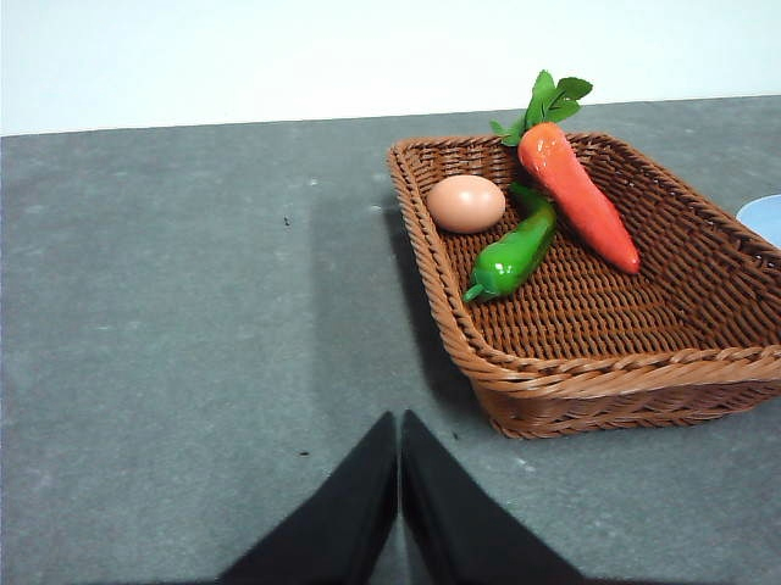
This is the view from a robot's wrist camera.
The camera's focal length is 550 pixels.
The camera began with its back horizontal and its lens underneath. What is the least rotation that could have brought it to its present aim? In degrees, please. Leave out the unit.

56

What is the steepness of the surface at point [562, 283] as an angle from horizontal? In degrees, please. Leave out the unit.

2

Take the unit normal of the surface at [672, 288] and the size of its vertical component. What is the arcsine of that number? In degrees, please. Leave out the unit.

28

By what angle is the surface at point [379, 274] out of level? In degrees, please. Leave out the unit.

0

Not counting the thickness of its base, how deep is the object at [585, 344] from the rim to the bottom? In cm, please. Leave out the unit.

5

